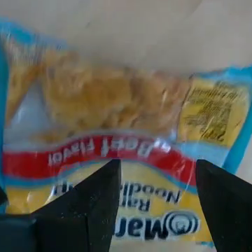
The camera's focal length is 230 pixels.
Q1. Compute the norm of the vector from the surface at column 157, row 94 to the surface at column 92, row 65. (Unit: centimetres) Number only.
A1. 4.0

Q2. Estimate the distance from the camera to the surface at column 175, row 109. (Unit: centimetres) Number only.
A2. 12.1

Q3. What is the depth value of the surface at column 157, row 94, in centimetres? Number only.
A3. 12.0

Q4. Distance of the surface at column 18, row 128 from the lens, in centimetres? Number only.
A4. 12.0

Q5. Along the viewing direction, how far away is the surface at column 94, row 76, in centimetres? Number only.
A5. 11.9

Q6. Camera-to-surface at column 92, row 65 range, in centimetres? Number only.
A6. 12.8

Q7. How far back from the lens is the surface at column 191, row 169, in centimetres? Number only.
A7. 12.7

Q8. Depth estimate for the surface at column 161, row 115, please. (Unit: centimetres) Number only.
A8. 12.1

